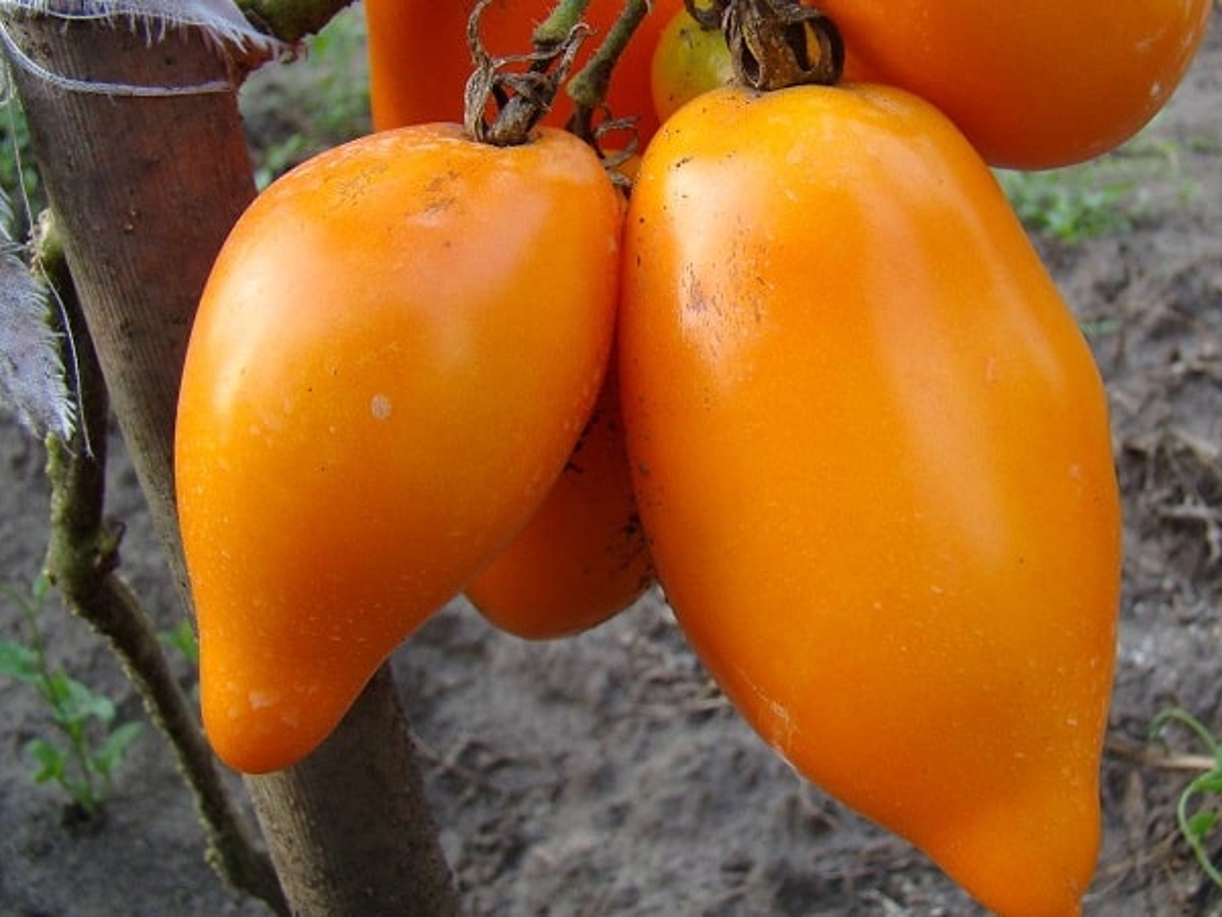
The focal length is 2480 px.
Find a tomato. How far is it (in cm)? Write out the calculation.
Position in the image: (377, 406)
Opposite edges: (218, 754), (536, 131)
Apparent span = sqrt((536 - 218)**2 + (754 - 131)**2) = 699 px
Real span ~ 9.3 cm
Depth = focal length * real span / apparent span = 2480 * 9.3 / 699 = 33.0 cm
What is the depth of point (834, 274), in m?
0.328
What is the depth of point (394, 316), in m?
0.325
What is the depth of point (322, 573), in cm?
32.9
